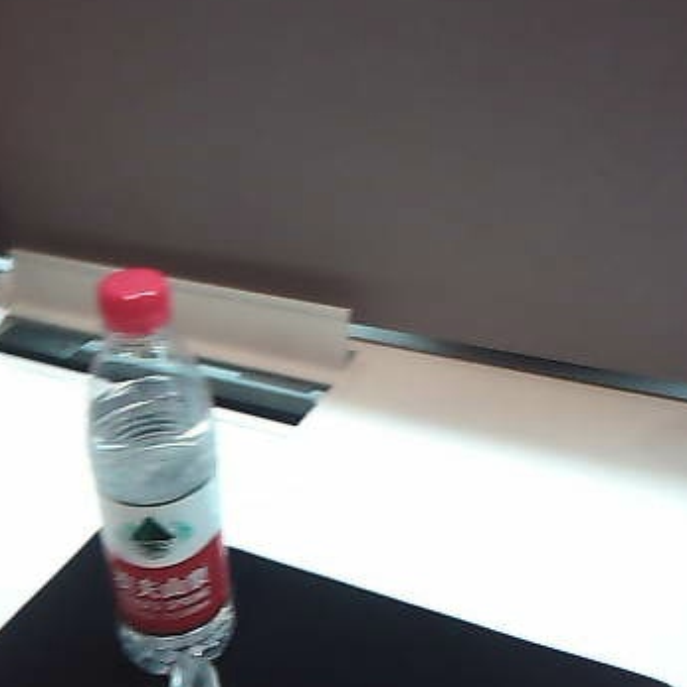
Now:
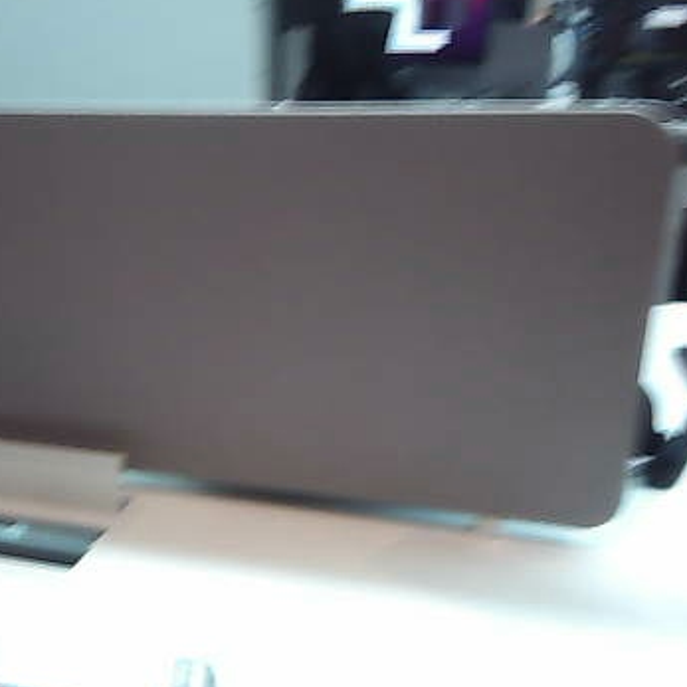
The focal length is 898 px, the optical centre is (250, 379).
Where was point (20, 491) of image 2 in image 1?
[242, 339]
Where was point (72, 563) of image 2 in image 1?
[297, 420]
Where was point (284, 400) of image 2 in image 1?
[545, 255]
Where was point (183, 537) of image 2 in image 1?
[415, 400]
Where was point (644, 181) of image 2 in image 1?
out of view
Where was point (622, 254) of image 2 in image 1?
out of view
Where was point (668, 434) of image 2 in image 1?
out of view
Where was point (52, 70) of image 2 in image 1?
out of view
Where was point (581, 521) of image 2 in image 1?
out of view
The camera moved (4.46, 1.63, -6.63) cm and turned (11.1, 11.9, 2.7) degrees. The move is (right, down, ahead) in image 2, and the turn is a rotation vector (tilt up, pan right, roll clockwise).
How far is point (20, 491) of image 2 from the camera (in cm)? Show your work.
In image 1: (242, 339)
Lens distortion: small
With the camera's turn undone = (242, 339) rotated by (-11.1, -11.9, -2.7) degrees = (53, 521)
Shift in x = 53 - 20 = 33 px
Pixels from centre = 53 - 250 = -197 px
Depth = (focal length * move right - pixels from centre * move ahead) / shift = (898 * 4.46 - (-197) * (-6.63)) / 33 = (4005.08 - 1306.11) / 33 = 2698.97 / 33 = 81.8 cm
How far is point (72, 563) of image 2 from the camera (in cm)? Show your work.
In image 1: (297, 420)
Lens distortion: small
With the camera's turn undone = (297, 420) rotated by (-11.1, -11.9, -2.7) degrees = (114, 602)
Shift in x = 114 - 72 = 42 px
Pixels from centre = 114 - 250 = -136 px
Depth = (focal length * move right - pixels from centre * move ahead) / shift = (898 * 4.46 - (-136) * (-6.63)) / 42 = (4005.08 - 901.68) / 42 = 3103.4 / 42 = 73.9 cm
